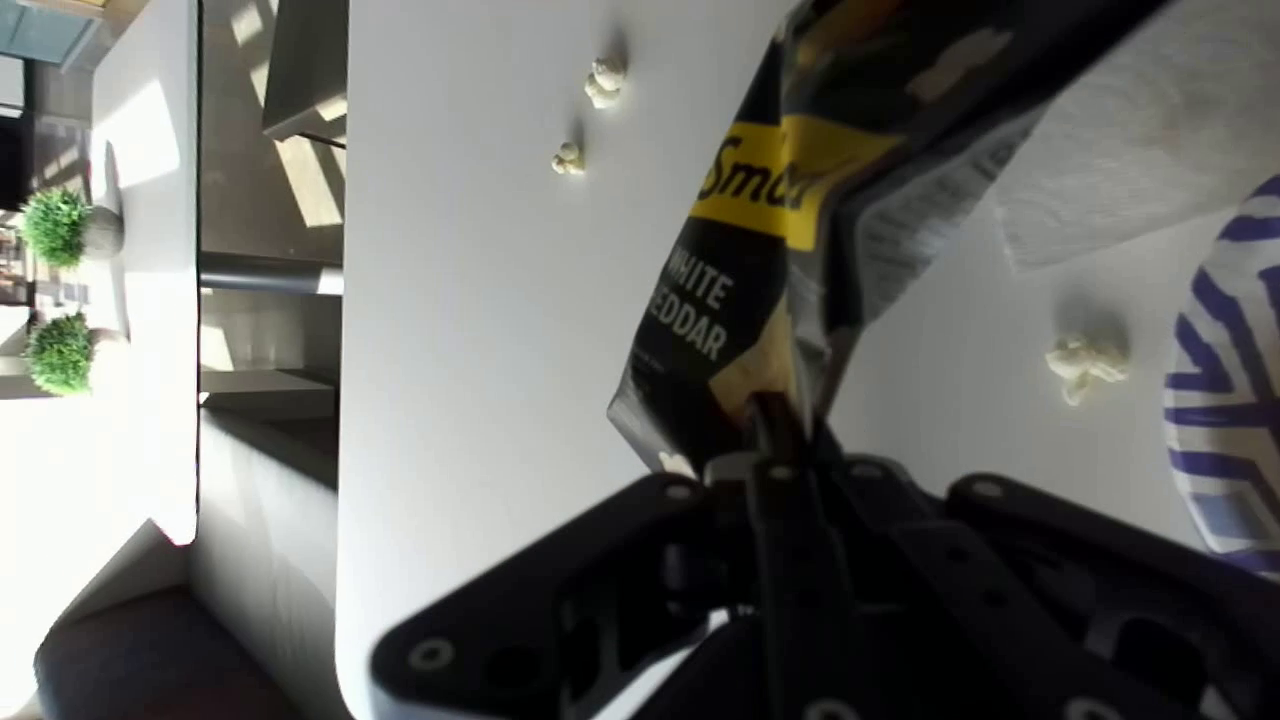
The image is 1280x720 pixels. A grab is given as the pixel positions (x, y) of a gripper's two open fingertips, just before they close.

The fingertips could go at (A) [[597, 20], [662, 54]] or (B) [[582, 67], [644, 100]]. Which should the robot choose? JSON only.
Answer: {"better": "B", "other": "misses"}

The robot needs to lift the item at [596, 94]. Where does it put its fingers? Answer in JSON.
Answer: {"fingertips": [[589, 57], [635, 113]]}

